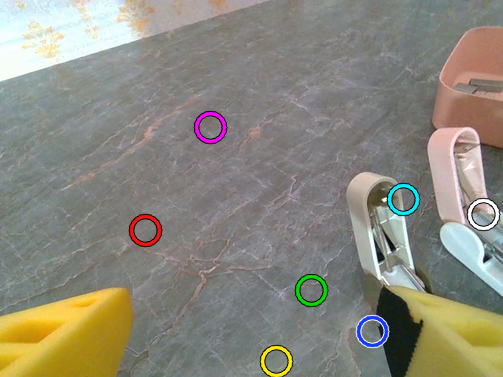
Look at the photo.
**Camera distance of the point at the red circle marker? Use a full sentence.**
The point at the red circle marker appears at a camera distance of 236 mm.

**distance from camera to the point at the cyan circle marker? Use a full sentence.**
Seen from the camera, the point at the cyan circle marker lies at a depth of 226 mm.

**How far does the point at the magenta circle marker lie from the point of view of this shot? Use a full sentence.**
The distance between the lens and the point at the magenta circle marker is 317 mm.

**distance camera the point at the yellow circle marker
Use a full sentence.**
The point at the yellow circle marker has a depth from the camera of 164 mm.

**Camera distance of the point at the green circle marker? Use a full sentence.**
In camera coordinates, the point at the green circle marker has a depth of 188 mm.

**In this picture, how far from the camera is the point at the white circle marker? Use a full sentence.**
The distance between the camera and the point at the white circle marker comes out to 181 mm.

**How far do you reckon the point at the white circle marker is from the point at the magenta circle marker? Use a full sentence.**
In the real scene, the point at the white circle marker and the point at the magenta circle marker are separated by 237 mm, point to point.

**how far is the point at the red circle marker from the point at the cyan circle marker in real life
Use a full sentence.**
Going straight from the point at the cyan circle marker to the point at the red circle marker covers 195 mm.

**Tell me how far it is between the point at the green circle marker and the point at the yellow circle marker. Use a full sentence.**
From the point at the green circle marker to the point at the yellow circle marker it is 45 mm.

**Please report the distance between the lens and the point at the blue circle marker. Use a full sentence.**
Looking through the camera, the point at the blue circle marker is about 168 mm away.

